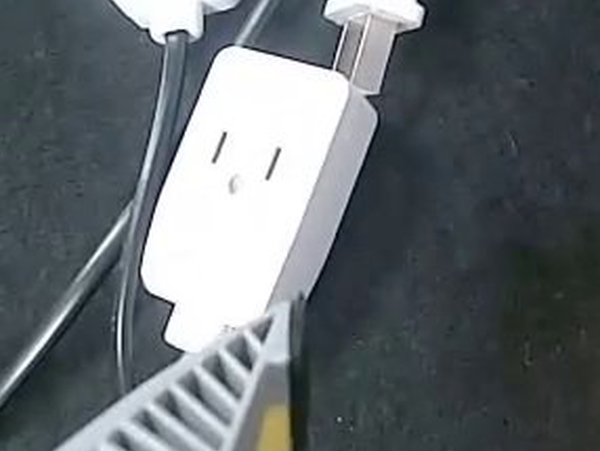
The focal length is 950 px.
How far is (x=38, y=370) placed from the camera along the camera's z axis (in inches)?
8.03

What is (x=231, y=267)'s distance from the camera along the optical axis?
0.173 meters

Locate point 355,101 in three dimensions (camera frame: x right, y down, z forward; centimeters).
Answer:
(1.0, -2.3, 17.6)

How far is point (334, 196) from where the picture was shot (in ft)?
0.581

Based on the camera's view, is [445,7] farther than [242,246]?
Yes

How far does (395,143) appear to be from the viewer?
0.190 metres

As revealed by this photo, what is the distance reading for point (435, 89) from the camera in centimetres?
19.0

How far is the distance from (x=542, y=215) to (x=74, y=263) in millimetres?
100

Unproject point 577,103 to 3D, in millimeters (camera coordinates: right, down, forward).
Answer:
(53, -23, 178)

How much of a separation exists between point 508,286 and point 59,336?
9.3cm

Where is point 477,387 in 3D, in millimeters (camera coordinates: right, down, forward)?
(31, 28, 169)

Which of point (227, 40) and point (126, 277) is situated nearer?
point (126, 277)

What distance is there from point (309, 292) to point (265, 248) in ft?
0.051

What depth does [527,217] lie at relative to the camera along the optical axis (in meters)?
0.175

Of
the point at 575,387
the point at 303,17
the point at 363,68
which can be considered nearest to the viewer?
the point at 575,387

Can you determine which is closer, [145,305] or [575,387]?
[575,387]

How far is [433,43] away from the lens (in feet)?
0.636

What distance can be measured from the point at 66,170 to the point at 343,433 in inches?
3.53

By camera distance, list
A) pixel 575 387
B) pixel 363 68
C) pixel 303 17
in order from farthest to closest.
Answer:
pixel 303 17
pixel 363 68
pixel 575 387

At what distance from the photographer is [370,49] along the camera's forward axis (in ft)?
0.604

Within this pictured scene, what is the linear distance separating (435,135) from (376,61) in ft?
0.061

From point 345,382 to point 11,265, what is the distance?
8.4 cm

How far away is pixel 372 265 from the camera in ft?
0.602
